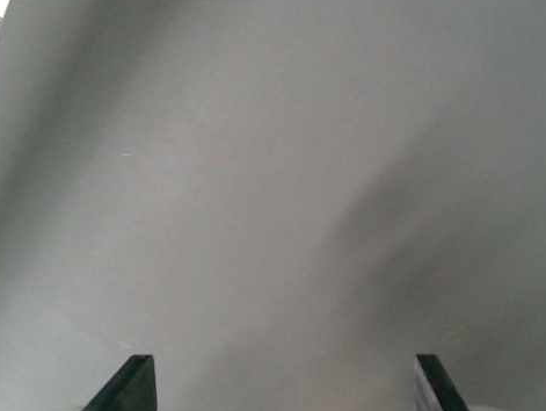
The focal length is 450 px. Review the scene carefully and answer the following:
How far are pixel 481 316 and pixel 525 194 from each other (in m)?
0.215

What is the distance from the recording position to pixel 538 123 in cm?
56.7

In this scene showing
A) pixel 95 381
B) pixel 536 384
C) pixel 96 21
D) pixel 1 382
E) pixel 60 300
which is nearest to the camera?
pixel 96 21

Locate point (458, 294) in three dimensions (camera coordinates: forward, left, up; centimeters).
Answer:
(69.0, -29.5, -14.1)

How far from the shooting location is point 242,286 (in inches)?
30.22

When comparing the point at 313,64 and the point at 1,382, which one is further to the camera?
the point at 1,382

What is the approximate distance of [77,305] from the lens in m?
0.864

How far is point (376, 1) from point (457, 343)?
0.545 metres

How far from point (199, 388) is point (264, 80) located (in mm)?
610

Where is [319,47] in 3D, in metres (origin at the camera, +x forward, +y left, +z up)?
(0.589, -0.061, 0.208)

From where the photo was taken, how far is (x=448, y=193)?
2.067ft

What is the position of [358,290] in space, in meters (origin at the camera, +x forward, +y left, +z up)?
(0.725, -0.141, -0.139)

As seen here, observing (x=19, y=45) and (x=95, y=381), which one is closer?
(x=19, y=45)

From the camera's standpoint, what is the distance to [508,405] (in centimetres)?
75.7

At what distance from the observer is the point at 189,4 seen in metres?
0.603

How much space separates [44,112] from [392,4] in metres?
0.534

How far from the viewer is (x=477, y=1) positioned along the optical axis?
528mm

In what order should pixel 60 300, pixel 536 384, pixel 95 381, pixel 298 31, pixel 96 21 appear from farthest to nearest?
1. pixel 95 381
2. pixel 60 300
3. pixel 536 384
4. pixel 96 21
5. pixel 298 31

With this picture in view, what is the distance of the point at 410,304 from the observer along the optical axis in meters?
0.716

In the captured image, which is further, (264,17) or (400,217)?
(400,217)

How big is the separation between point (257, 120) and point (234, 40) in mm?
111

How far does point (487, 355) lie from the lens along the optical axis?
28.52 inches

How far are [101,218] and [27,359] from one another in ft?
1.357
